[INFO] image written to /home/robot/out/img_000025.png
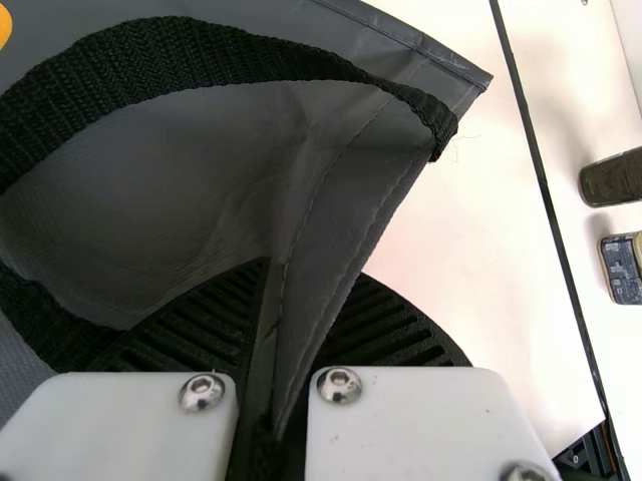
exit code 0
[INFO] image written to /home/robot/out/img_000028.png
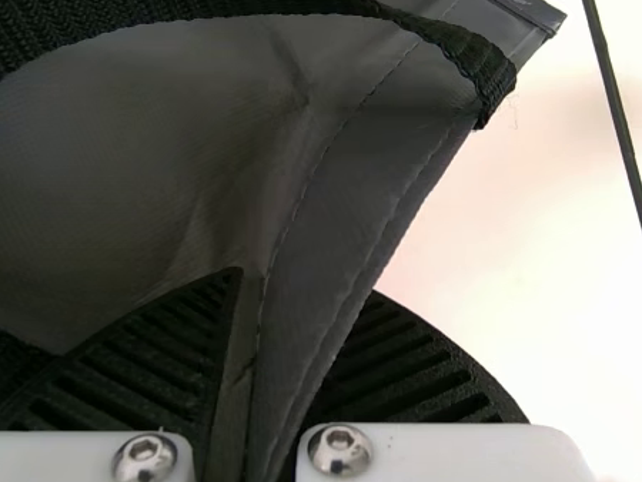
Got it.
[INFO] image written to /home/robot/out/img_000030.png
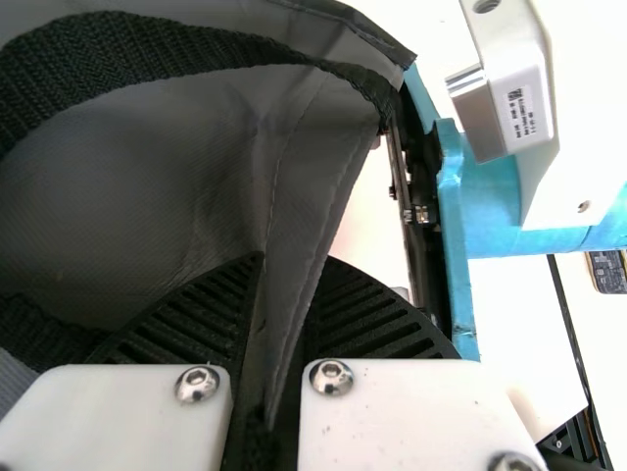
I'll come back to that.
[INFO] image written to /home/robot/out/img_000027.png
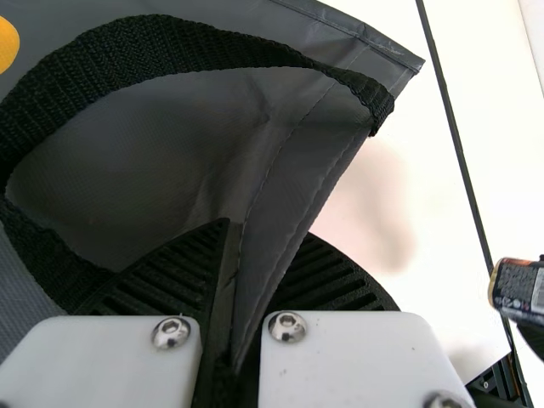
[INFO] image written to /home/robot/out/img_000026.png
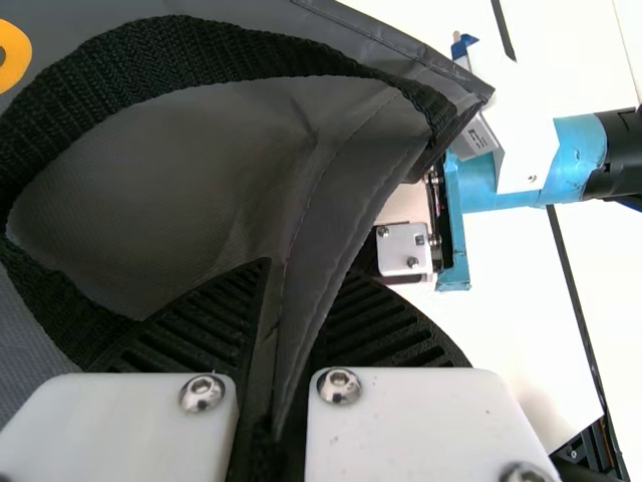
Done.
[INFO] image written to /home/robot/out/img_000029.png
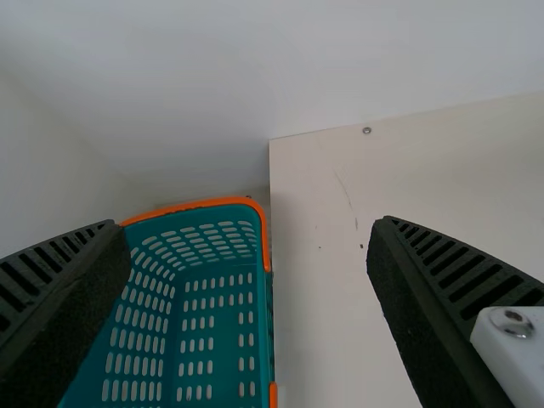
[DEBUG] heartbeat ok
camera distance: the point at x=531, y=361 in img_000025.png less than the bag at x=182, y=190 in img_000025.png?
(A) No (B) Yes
A
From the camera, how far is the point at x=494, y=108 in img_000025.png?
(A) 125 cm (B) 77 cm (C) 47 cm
C
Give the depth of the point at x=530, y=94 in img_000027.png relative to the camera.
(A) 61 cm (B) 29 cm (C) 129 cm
A
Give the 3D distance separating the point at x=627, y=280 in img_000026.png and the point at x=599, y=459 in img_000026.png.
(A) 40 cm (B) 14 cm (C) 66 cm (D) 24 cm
D
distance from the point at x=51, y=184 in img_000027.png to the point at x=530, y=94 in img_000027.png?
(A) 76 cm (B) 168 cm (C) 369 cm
A
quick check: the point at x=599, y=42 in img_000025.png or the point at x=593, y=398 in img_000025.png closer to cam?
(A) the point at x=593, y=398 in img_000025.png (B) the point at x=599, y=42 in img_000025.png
A
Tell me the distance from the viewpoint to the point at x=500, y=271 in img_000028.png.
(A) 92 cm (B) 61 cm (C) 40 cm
C
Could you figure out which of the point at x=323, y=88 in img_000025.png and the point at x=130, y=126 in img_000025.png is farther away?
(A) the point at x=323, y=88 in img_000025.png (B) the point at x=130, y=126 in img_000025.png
A
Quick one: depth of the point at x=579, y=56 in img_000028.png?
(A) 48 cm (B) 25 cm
A
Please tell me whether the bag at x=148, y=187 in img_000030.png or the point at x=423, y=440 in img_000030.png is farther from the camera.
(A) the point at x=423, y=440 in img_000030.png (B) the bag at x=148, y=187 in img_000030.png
B
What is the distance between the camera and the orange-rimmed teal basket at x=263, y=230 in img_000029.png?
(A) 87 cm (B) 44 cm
B
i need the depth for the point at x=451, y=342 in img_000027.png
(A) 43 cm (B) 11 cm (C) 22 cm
A
